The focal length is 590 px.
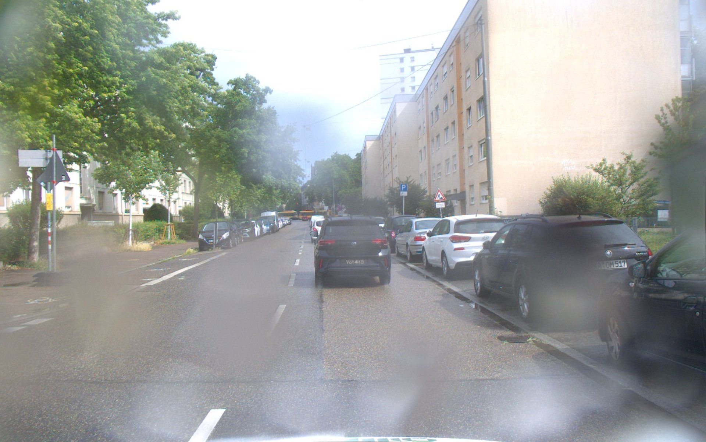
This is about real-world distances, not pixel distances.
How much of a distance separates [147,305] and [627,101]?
3563 centimetres

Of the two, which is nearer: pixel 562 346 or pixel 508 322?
pixel 562 346

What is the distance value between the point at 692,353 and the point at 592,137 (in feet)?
118

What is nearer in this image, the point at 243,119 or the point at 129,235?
the point at 129,235

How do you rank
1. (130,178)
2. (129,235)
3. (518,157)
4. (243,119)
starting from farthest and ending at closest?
(243,119), (518,157), (129,235), (130,178)

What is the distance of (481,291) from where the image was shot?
452 inches

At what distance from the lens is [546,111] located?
3802cm

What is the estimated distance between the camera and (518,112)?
1496 inches

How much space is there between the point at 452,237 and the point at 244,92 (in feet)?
114

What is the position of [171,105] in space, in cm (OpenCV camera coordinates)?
(-622, -354, 1966)

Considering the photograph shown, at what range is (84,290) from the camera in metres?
13.1

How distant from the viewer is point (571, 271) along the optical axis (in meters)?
7.93

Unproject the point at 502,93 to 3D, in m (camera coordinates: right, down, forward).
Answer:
(9.20, -7.54, 37.97)

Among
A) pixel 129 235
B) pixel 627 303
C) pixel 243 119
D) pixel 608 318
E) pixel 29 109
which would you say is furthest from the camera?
pixel 243 119

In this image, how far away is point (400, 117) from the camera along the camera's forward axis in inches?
2967

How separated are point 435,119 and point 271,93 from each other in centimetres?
1925

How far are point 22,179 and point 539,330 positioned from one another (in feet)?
57.8

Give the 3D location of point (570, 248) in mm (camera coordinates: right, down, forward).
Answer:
(2871, 404, 8059)

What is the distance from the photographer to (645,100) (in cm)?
3814

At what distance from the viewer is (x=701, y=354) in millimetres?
4799

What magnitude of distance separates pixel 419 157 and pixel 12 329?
67523 mm

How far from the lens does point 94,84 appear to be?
19284 millimetres

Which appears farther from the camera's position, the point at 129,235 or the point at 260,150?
the point at 260,150
